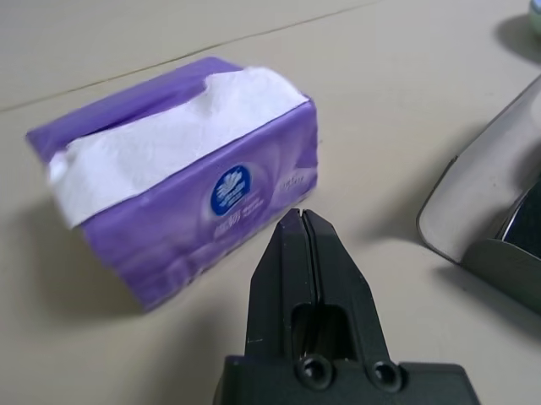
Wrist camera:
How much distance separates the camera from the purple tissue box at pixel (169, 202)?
Roughly 13.1 centimeters
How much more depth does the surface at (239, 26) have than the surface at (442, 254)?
Roughly 24.4 centimeters
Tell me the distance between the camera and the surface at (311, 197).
Roughly 20.7 centimeters
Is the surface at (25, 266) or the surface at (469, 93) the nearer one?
The surface at (25, 266)
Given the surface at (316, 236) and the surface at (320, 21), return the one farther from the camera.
The surface at (320, 21)
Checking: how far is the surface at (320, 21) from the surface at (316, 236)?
Roughly 39.2 centimeters
